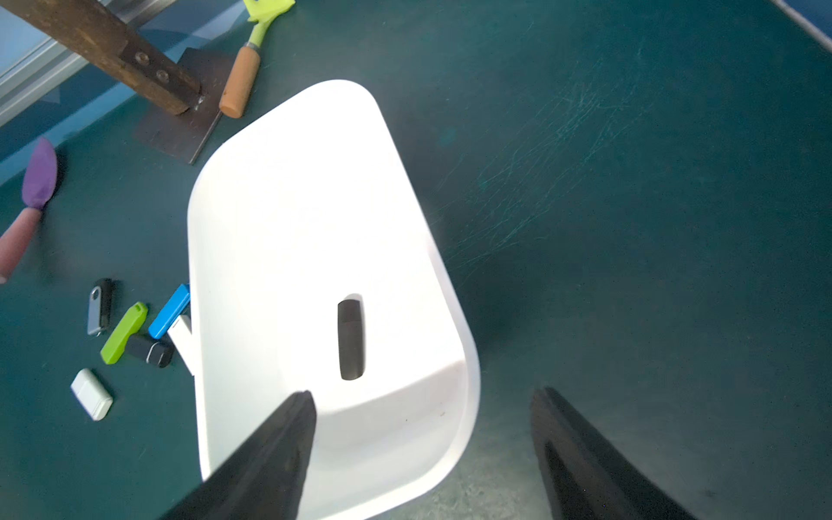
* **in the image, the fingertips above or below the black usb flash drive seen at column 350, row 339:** below
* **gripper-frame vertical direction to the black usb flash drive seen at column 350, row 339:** down
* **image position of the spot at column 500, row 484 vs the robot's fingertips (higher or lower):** lower
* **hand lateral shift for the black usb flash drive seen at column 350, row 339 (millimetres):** 50 left
